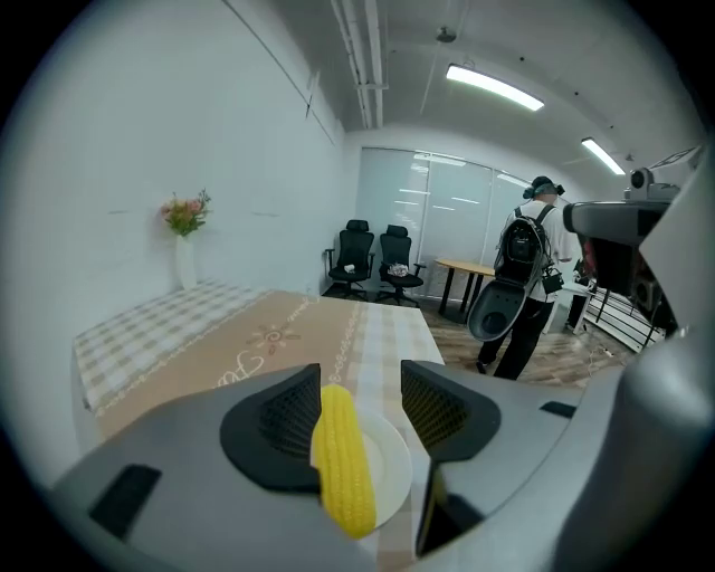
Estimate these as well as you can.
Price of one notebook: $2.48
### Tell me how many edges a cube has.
12 edges

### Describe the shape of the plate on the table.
The plate is round.

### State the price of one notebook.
One notebook costs $2.48.

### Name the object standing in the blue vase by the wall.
The vase by the wall is white rather than blue, and it holds a bunch of flowers.

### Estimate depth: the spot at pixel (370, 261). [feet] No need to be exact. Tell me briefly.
The depth of the spot at pixel (370, 261) is 7 feet.

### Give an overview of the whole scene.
A gripper is positioned over a table covered with a cloth, with a yellow ear of corn between its jaws and a plate just beside it. Flowers stand near a plain wall on the left, and office chairs sit in front of glass panels at the back. A person wearing a backpack stands on the right with their back to the camera.

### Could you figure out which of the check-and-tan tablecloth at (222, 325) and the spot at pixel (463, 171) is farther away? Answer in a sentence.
Measured from the camera, the farther of the check-and-tan tablecloth at (222, 325) and the spot at pixel (463, 171) is the spot at pixel (463, 171).

